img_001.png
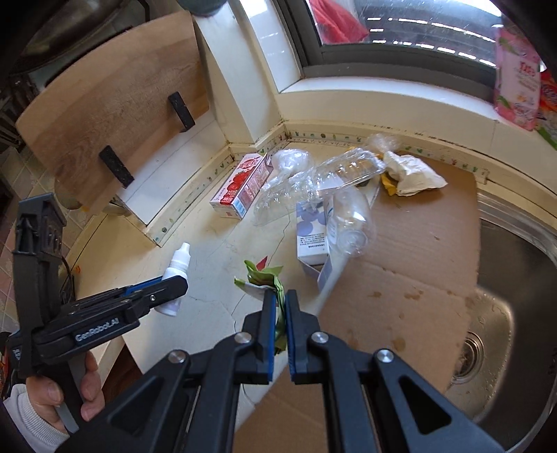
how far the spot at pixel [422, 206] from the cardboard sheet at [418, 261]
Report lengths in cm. 8.8
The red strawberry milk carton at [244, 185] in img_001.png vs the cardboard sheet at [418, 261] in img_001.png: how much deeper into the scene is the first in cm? 13.2
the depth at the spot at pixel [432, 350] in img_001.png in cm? 14.5
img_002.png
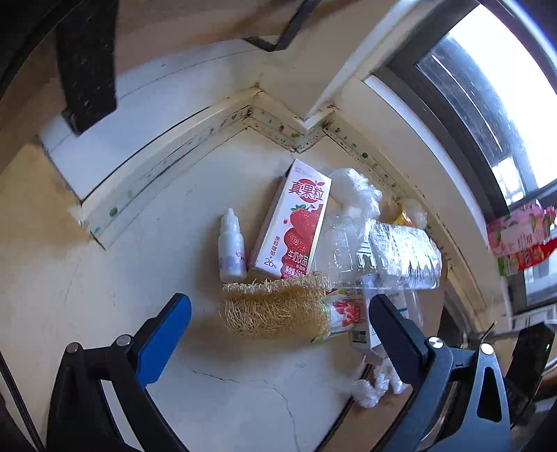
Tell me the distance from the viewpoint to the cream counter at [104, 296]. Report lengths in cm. 14.4
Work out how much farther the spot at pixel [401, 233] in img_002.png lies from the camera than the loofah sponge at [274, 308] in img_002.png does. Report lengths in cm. 9.4
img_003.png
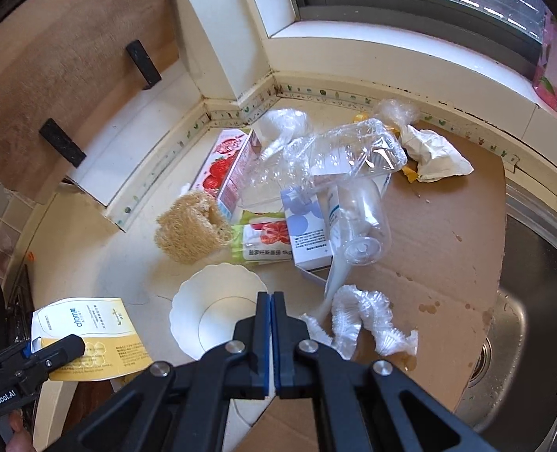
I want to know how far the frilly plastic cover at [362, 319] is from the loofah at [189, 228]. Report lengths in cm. 18.2
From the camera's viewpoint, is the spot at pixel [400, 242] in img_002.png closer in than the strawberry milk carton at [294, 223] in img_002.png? Nope
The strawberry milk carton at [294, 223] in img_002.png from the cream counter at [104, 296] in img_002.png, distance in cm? 19.5
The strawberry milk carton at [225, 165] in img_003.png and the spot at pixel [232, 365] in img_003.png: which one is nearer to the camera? spot at pixel [232, 365] in img_003.png
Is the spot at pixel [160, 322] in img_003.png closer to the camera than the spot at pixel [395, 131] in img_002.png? Yep
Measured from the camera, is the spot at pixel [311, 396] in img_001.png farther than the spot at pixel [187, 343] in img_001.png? Nope
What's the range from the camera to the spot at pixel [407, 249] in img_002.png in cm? 22.8
